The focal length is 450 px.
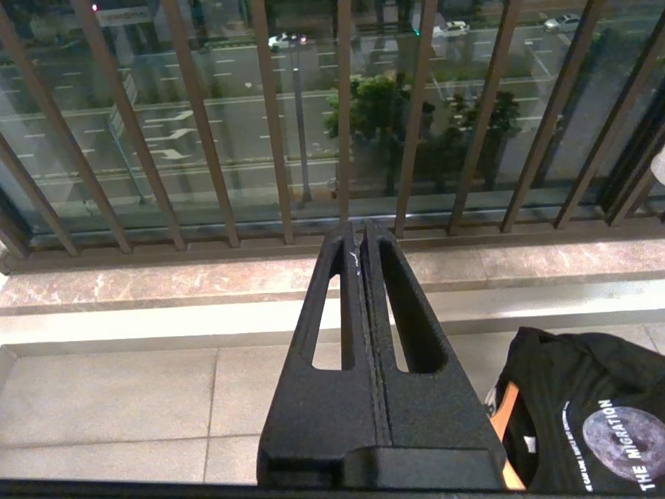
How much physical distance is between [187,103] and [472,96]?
1.628ft

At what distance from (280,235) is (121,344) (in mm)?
538

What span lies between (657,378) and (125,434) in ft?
3.686

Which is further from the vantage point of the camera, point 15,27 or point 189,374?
point 189,374

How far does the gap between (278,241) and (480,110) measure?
1.633 ft

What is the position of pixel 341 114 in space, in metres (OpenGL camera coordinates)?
(0.013, 0.234, -0.787)

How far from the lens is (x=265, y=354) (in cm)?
120.1

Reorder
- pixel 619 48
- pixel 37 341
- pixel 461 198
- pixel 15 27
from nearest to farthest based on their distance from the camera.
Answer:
1. pixel 15 27
2. pixel 619 48
3. pixel 461 198
4. pixel 37 341

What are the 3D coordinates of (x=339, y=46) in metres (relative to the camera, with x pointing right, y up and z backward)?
(0.009, 0.312, -0.699)

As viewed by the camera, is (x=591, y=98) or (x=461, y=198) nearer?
(x=591, y=98)

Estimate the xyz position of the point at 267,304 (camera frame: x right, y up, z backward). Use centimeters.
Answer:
(-16.3, -13.3, -110.7)

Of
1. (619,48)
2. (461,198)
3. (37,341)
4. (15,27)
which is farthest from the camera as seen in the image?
(37,341)

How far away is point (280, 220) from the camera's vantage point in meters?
1.030

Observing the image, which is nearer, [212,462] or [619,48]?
[619,48]

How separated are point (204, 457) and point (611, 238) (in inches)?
42.52

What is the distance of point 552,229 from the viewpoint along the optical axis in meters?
1.048

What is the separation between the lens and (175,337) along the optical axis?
115.8cm

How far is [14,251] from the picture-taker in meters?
0.994

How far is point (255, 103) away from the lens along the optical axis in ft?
2.566

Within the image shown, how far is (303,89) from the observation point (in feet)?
2.532

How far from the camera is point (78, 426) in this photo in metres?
1.086

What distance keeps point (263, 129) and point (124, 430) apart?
0.803 m

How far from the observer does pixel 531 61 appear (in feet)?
2.511
